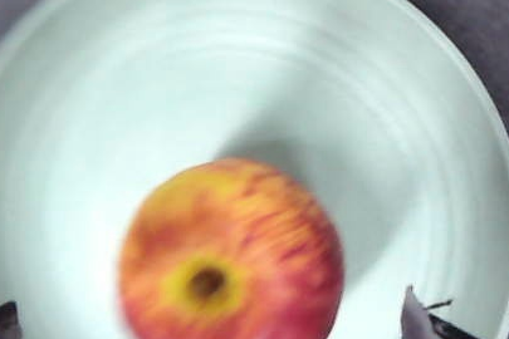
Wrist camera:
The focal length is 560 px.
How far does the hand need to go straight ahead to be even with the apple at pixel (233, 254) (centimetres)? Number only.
2.1

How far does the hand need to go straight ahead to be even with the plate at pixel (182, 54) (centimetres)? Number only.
10.1

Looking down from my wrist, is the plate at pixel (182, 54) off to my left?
yes

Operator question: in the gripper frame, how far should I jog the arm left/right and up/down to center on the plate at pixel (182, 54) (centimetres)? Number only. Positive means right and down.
(-1.2, -5.0)

